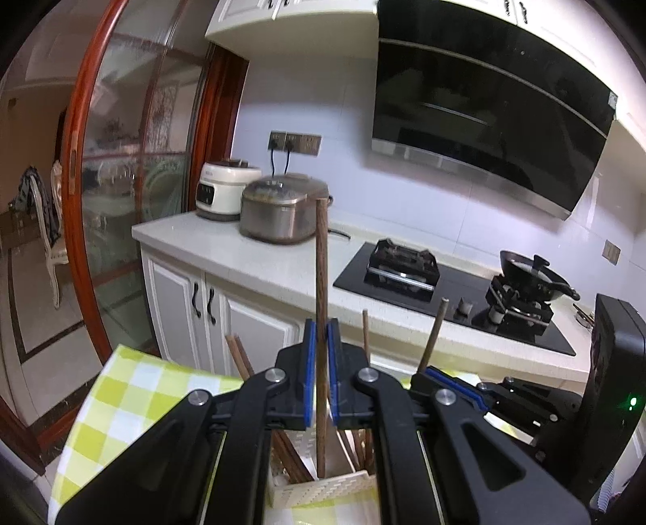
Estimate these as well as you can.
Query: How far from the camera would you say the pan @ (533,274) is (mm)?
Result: 536 millimetres.
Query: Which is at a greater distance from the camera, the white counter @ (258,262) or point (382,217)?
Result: Point (382,217).
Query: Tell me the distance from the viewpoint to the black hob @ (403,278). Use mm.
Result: 686 millimetres.
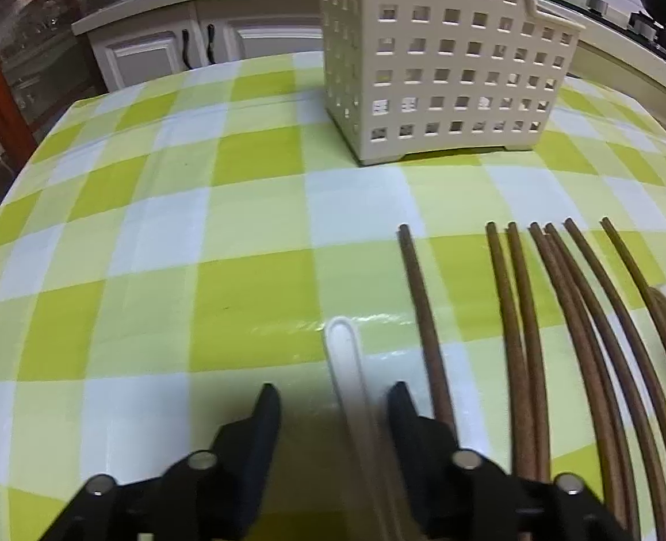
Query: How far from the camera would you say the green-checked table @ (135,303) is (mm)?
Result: 154 millimetres.
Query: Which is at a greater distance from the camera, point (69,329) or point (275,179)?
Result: Point (275,179).
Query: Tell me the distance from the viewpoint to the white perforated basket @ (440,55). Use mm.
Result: 152 millimetres.
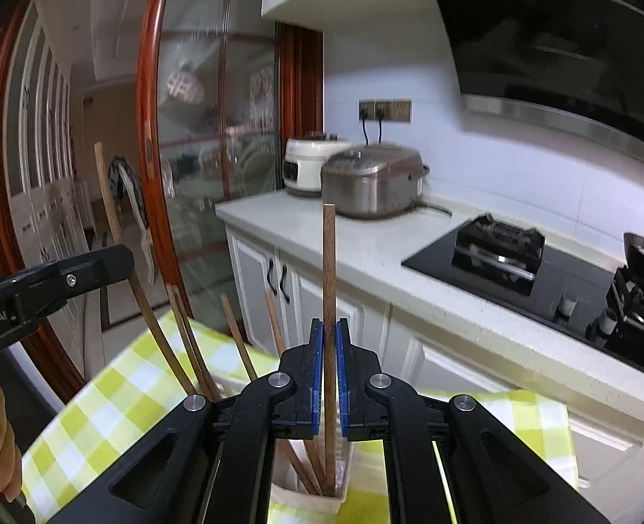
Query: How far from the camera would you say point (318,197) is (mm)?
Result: 1017 millimetres.
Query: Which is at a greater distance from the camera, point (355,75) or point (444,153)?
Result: Point (355,75).
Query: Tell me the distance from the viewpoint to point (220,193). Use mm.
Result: 1152 millimetres.
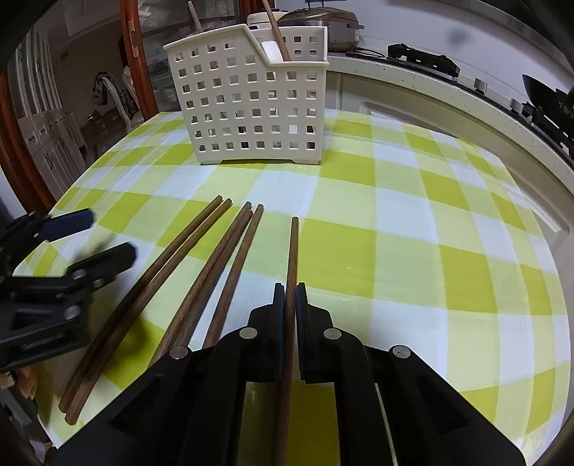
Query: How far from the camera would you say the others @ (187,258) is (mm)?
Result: 153 millimetres.
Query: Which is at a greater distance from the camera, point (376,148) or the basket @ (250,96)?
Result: Point (376,148).
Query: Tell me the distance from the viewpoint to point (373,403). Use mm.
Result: 45 millimetres.
